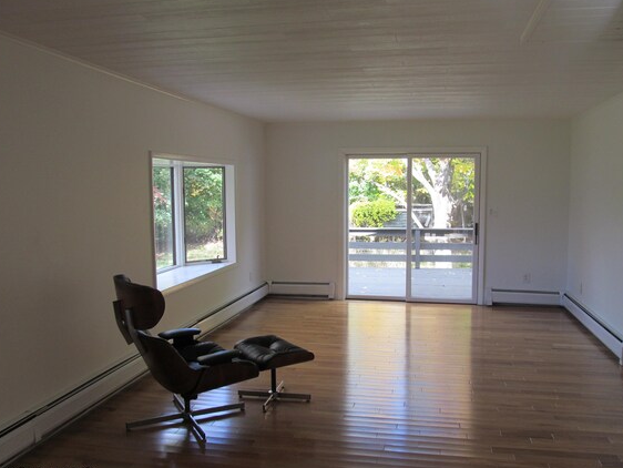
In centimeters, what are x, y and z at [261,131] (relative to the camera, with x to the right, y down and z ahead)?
(-69, -140, 703)

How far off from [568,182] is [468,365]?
3310 millimetres

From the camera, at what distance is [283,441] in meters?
3.12

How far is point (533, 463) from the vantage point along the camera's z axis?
2.84 meters

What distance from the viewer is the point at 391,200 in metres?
6.96

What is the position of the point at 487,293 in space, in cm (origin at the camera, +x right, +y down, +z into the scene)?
(232, 78, 672)

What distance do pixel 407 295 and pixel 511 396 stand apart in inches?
127

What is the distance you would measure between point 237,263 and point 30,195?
11.1ft

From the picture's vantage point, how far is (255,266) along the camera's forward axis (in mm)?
6933

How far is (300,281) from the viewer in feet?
23.7

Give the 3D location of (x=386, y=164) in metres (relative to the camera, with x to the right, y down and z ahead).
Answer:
(1.02, -0.95, 6.97)

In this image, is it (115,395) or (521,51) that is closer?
(521,51)

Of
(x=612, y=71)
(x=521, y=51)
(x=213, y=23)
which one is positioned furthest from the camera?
(x=612, y=71)

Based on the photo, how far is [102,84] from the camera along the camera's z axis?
371 centimetres

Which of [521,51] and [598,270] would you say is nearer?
[521,51]

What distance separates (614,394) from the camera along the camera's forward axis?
3788mm

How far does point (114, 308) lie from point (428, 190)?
4.69 m

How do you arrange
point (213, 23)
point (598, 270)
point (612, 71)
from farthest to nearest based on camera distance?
point (598, 270)
point (612, 71)
point (213, 23)

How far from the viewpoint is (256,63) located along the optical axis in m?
3.48

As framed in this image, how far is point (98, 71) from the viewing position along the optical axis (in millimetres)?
3647

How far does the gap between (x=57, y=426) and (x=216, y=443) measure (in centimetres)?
102

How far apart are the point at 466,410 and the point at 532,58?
7.85ft

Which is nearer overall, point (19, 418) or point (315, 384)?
point (19, 418)
